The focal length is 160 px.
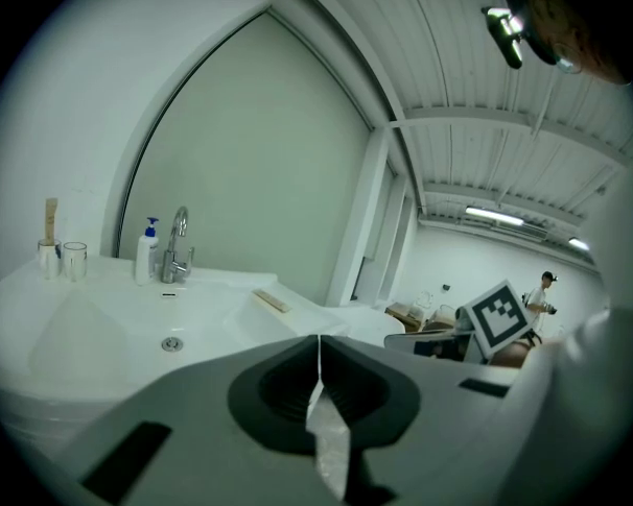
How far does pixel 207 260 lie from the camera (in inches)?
26.32

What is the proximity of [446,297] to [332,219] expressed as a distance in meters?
3.821

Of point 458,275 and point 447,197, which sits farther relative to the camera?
point 458,275

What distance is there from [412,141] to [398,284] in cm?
281.3

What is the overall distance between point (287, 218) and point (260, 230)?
199mm

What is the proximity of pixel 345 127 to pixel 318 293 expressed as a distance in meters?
1.518

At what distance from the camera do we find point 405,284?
364.3cm

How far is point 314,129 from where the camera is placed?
3.133 feet

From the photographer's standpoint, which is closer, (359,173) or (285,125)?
(285,125)

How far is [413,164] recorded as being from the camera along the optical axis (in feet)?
6.588

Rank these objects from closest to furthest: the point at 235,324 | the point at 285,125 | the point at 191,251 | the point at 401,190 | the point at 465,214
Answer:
1. the point at 191,251
2. the point at 235,324
3. the point at 285,125
4. the point at 401,190
5. the point at 465,214

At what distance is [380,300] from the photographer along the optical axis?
8.308 feet

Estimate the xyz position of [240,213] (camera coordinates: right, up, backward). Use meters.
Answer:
(-0.385, 0.203, -0.751)

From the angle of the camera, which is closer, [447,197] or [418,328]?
[418,328]

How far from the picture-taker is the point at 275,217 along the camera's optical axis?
0.907 m

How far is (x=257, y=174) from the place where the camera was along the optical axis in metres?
0.764

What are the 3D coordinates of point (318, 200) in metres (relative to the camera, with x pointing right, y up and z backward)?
(0.010, 0.390, -1.143)

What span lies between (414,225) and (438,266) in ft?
4.027

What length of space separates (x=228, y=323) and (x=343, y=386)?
600 mm

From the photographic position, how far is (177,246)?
55.5 centimetres

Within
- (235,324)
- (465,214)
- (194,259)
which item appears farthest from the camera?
(465,214)

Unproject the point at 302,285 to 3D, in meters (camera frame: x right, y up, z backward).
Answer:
(-0.111, -0.252, -1.206)

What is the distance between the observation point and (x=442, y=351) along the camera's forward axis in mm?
139
